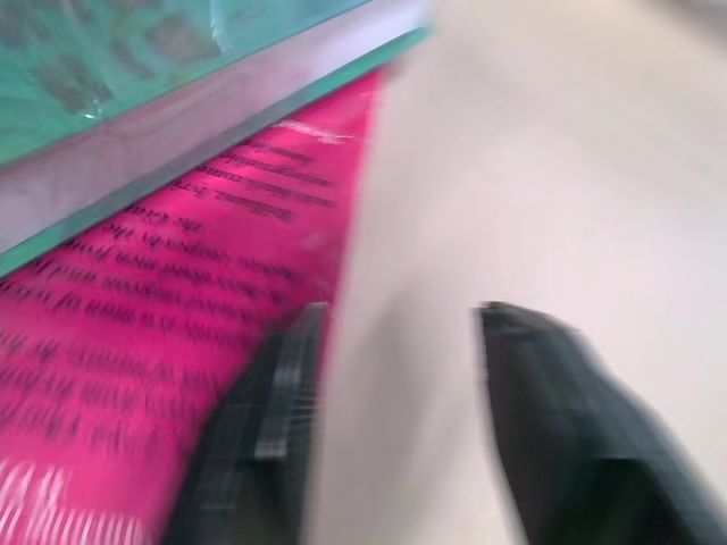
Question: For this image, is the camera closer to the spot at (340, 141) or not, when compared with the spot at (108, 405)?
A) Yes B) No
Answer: B)

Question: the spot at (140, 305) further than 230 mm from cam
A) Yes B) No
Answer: B)

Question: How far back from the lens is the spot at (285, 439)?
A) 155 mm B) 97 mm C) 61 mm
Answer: C)

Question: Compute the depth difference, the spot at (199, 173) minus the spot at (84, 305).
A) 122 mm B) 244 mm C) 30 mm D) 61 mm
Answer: C)

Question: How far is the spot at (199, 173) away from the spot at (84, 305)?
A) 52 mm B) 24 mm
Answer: A)

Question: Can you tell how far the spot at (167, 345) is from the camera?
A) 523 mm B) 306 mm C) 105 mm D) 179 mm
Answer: C)

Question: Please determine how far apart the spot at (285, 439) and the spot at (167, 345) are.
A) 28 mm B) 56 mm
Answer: B)

